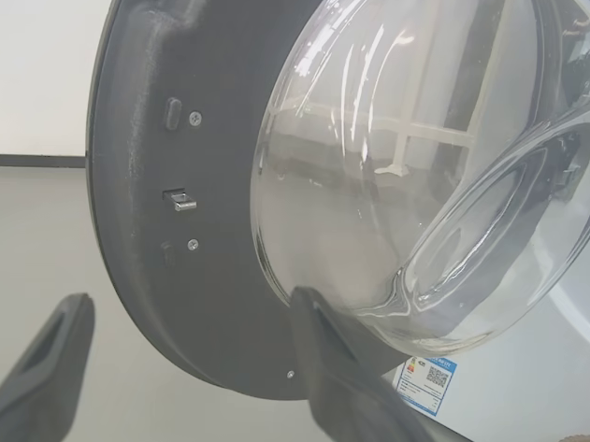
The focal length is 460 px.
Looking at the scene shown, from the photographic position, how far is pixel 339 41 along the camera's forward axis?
277 millimetres

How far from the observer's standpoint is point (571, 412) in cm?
63.7

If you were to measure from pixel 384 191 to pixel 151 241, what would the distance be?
0.151m

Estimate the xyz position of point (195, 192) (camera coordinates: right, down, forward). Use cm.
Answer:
(-5.8, -1.7, 26.2)

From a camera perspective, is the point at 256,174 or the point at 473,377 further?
the point at 473,377

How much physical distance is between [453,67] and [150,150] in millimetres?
193

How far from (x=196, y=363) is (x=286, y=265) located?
0.088 metres

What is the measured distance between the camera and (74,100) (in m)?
1.386

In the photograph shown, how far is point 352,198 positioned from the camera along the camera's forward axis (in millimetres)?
301

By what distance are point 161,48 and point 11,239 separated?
0.959 meters

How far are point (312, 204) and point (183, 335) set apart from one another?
118 mm

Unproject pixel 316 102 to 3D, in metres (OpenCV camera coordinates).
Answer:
(0.011, -0.070, 0.281)

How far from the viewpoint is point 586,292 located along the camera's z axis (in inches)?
23.73

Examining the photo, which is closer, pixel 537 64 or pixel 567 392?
pixel 537 64

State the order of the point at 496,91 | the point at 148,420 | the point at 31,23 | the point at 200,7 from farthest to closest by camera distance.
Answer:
the point at 31,23 → the point at 148,420 → the point at 496,91 → the point at 200,7

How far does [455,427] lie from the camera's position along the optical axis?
74.3 cm

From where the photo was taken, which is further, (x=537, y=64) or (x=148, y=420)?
(x=148, y=420)

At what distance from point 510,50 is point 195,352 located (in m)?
0.285

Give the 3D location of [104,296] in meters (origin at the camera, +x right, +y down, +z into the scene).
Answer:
(-0.370, 0.148, 0.832)

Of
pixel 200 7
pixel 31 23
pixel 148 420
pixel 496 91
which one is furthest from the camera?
pixel 31 23

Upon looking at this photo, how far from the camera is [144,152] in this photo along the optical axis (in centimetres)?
24.8

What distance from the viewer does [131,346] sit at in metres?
0.736

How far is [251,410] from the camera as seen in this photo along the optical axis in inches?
26.50
